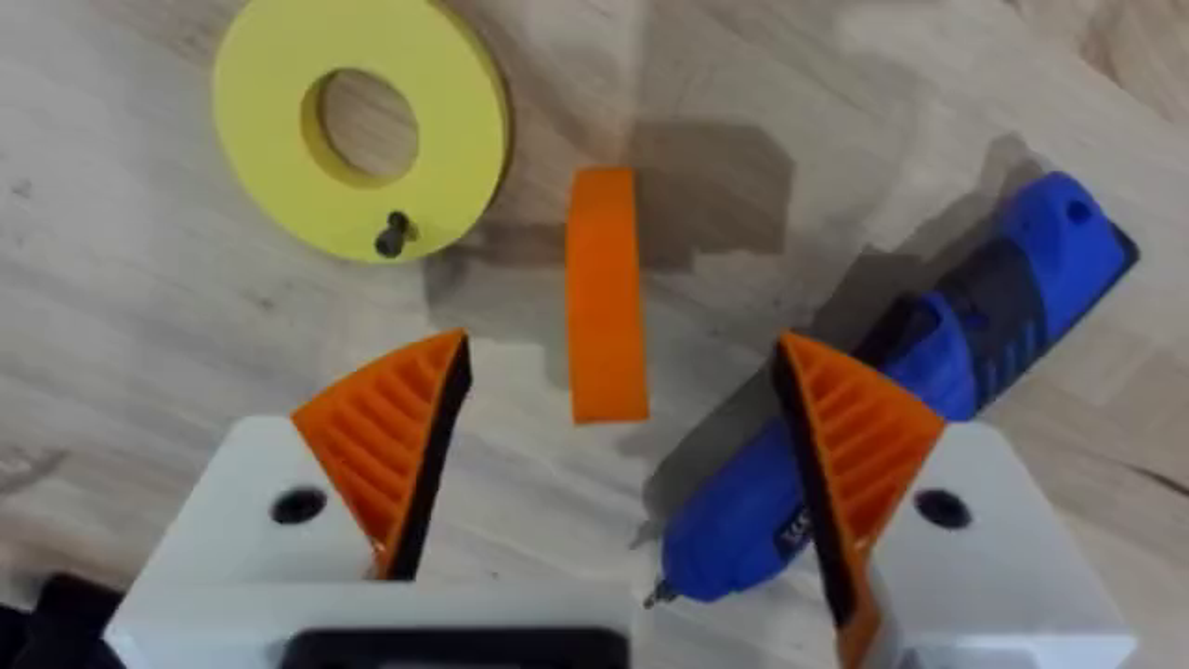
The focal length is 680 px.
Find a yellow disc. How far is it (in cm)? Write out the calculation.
Pixel: (294, 39)
Edge pixels: (220, 131), (508, 131)
Span in pixels = 508 - 220 = 288 px
Real span ~ 9.0 cm
Depth = focal length * real span / span in pixels = 680 * 9.0 / 288 = 21.2 cm
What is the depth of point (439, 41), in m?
0.20
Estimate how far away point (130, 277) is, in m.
0.26
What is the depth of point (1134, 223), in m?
0.24
